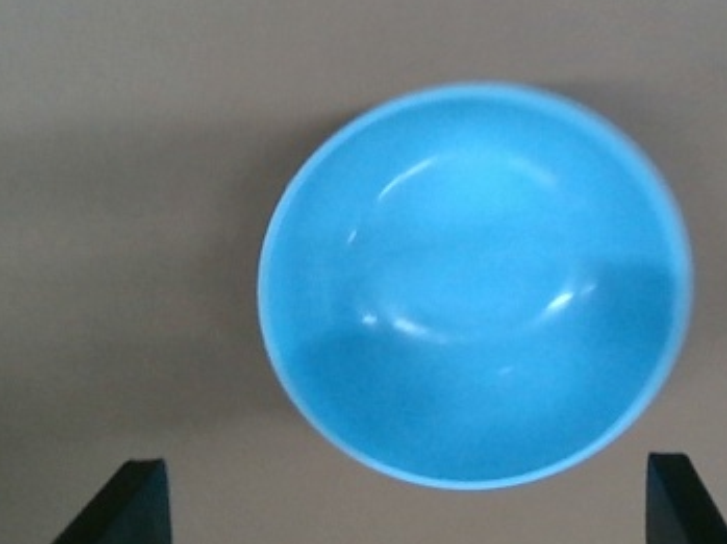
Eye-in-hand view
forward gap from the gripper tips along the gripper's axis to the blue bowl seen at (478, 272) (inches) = 5
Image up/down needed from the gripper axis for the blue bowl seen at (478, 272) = up
